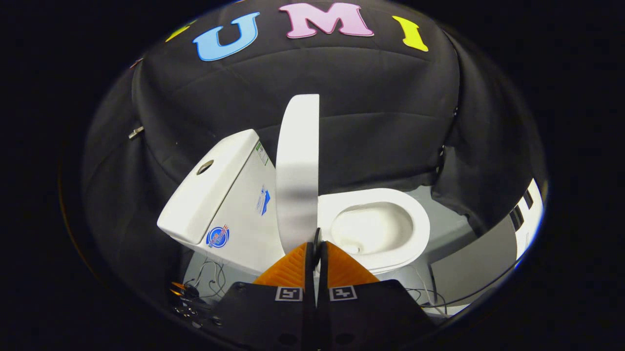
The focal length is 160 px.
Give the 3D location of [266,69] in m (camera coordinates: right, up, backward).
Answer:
(-0.199, 0.511, -0.458)

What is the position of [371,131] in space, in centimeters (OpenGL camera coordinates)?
(26.6, 28.3, -71.1)

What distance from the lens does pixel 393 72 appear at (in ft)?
1.56

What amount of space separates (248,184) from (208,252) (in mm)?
207

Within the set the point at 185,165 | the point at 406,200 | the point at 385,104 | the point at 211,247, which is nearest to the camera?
the point at 211,247

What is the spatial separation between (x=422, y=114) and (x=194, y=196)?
0.97 meters

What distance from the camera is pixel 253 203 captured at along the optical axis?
0.36 meters

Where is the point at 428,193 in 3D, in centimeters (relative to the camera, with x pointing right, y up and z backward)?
(83.9, -9.7, -99.0)

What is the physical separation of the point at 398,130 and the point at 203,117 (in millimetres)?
974

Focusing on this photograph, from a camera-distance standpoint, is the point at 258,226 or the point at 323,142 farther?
the point at 323,142

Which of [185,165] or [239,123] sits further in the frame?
[185,165]

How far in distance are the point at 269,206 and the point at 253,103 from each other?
0.50 m

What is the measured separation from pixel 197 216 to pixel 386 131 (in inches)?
32.46

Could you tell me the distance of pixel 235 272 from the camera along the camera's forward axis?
29.40 inches

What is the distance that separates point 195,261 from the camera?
0.77m

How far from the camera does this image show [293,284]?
0.251ft

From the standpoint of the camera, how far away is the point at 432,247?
0.71 metres

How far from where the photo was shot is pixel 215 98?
1.671ft

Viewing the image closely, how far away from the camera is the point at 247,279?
722 mm

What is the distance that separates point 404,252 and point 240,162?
504 millimetres

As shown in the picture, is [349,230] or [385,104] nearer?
[349,230]

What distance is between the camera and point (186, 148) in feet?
2.19

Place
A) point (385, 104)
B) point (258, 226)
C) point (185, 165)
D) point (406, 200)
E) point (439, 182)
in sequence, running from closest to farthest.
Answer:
point (258, 226)
point (406, 200)
point (385, 104)
point (185, 165)
point (439, 182)
